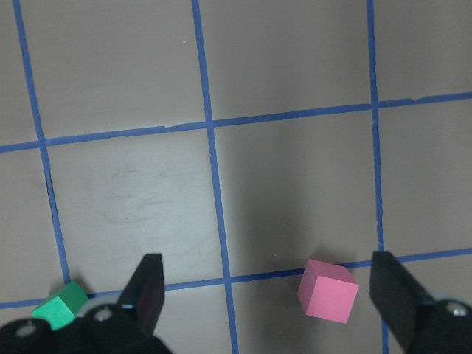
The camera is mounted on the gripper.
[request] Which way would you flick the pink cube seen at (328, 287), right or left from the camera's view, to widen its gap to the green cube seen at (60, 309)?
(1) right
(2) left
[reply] (1) right
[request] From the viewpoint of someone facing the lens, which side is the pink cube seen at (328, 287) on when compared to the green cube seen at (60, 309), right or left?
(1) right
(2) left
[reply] (2) left
